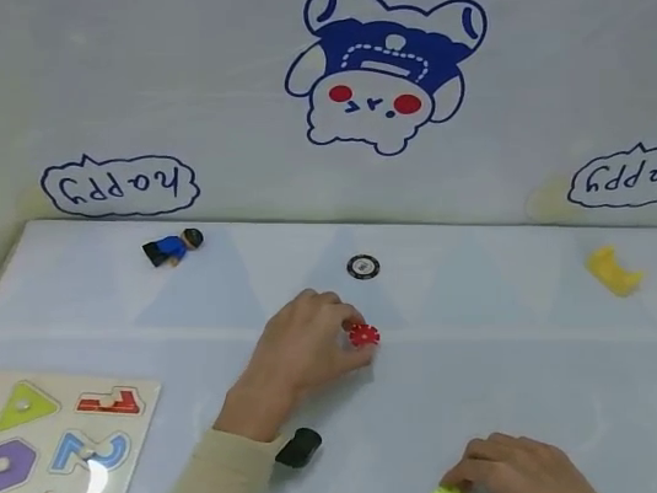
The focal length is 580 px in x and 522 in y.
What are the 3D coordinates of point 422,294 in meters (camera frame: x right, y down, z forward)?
(0.110, 0.062, 0.658)

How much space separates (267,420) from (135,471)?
0.15m

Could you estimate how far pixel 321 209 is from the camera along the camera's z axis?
2.444 feet

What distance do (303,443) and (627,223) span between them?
529 millimetres

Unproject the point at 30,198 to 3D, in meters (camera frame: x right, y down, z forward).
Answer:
(-0.343, -0.061, 0.732)

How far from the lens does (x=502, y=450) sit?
0.46m

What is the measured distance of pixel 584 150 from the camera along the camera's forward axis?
25.58 inches

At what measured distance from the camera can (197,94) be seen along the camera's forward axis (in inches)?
24.94

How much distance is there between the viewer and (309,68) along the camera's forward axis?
0.60 m

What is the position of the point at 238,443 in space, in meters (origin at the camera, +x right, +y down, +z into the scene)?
(-0.069, 0.174, 0.460)

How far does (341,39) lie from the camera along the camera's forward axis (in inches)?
22.54

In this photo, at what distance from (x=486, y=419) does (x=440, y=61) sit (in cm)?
40.5

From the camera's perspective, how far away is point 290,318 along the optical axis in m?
0.54

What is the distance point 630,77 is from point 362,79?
0.932ft

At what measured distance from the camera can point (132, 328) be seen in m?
0.64

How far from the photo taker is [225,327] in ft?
2.11
